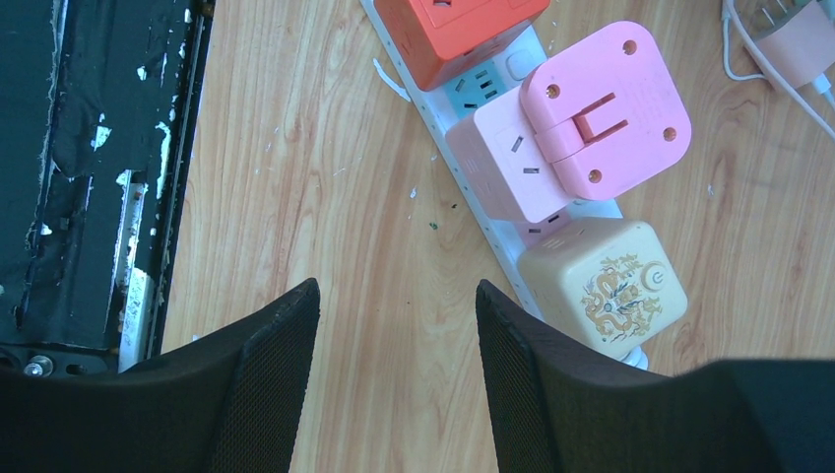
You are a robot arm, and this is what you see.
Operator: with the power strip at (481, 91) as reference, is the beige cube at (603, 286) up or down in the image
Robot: down
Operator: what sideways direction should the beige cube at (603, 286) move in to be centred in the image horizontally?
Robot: left
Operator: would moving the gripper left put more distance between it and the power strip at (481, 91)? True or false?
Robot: true
